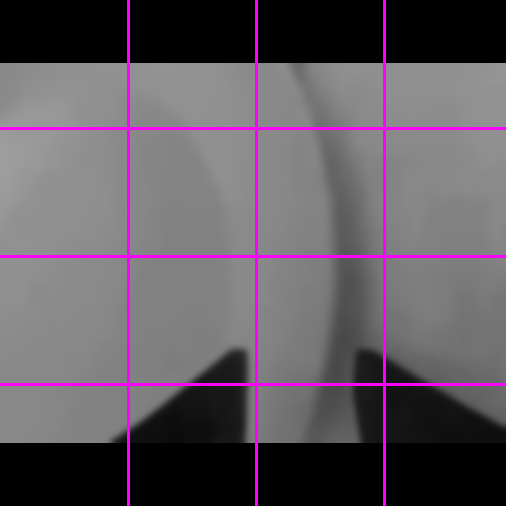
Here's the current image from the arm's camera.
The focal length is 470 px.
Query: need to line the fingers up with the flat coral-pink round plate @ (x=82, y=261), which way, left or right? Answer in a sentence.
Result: I'm going with left.
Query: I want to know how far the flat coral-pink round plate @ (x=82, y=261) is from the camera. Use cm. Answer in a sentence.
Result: It's roughly 19.5 cm from the lens.
